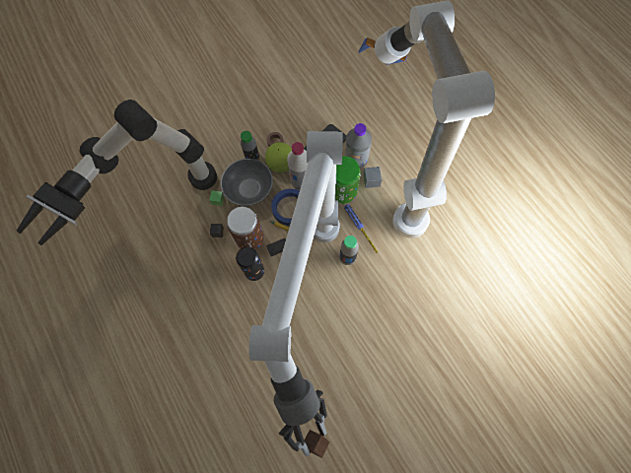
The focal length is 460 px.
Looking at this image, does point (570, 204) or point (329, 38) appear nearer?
point (570, 204)

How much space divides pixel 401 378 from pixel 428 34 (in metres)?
0.780

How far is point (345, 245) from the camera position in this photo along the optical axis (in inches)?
43.48

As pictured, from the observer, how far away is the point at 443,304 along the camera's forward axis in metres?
1.178

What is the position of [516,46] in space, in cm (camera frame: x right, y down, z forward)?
(63.2, -59.8, 144.5)

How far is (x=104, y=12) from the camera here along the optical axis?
5.000 ft

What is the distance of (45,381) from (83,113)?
0.777 m

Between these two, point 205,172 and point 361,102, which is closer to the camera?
point 205,172

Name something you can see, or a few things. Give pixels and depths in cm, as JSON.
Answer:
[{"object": "can", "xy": [249, 263], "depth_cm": 108.4}, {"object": "cube", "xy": [316, 443], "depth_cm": 87.8}, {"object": "screwdriver", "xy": [357, 223], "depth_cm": 123.7}, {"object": "bottle", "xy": [349, 250], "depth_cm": 111.7}]

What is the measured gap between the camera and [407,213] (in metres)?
1.158

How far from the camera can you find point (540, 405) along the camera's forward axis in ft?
3.585

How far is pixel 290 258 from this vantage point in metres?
0.814

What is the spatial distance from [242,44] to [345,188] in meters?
0.649

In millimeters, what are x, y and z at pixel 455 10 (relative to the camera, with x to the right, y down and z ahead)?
(459, -739, 1499)

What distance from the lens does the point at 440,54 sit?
84.7cm

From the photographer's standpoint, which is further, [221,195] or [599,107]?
[599,107]

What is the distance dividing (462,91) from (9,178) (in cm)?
126.6

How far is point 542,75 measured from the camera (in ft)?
4.618
